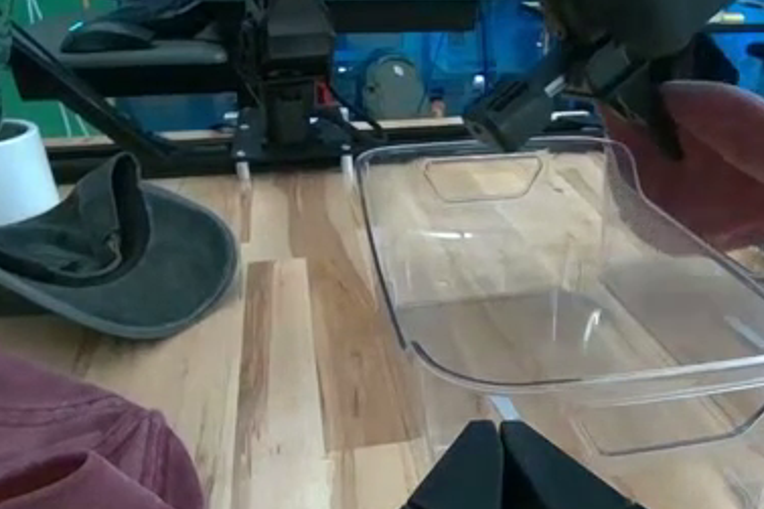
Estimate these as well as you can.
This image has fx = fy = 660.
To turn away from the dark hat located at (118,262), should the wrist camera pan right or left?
right
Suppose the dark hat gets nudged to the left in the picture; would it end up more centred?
no
